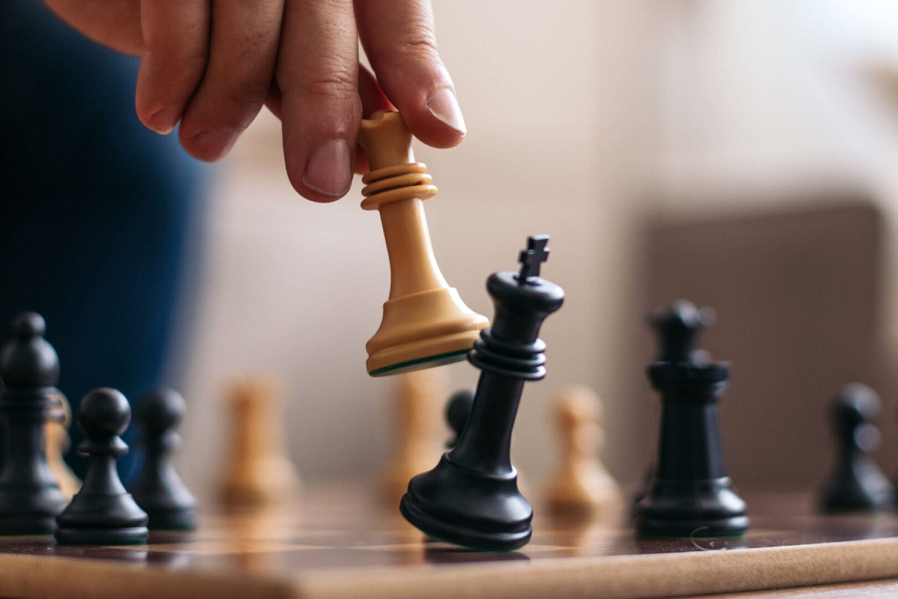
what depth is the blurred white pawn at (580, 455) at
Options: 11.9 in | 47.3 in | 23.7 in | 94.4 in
23.7 in
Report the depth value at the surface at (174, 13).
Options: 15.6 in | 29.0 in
15.6 in
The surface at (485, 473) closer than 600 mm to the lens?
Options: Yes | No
Yes
